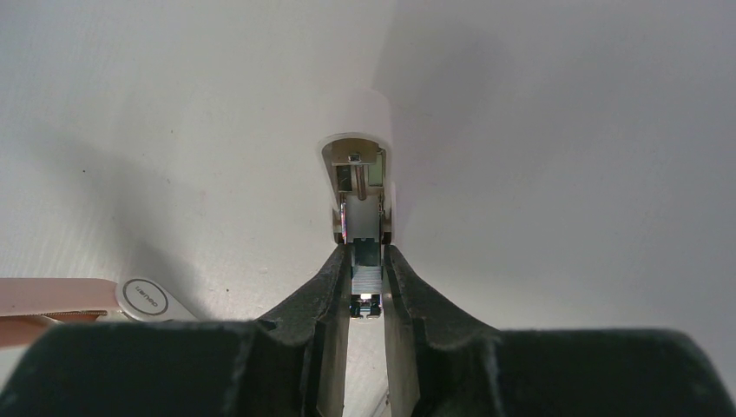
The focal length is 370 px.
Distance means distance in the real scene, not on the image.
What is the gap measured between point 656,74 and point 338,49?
140mm

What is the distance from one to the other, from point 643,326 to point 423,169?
0.13m

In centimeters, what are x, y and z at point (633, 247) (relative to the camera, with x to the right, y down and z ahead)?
(12.3, 1.8, 17.4)

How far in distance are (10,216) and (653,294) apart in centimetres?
30.8

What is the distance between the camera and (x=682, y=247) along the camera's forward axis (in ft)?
0.57

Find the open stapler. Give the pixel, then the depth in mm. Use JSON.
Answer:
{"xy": [358, 174], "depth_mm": 120}

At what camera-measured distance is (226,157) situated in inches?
6.67

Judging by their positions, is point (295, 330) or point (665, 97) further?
point (665, 97)

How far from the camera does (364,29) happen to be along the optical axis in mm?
161

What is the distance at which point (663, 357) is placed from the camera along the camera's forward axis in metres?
0.03

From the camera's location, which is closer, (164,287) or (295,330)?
(295,330)

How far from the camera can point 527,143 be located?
16.7cm

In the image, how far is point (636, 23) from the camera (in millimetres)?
159

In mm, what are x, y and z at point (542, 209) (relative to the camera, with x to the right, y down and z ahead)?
(79, 0, 171)

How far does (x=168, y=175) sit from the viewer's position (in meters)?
0.17

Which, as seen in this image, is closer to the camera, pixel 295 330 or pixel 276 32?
pixel 295 330

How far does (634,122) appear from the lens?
16.5 cm

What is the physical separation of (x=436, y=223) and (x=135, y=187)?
140mm
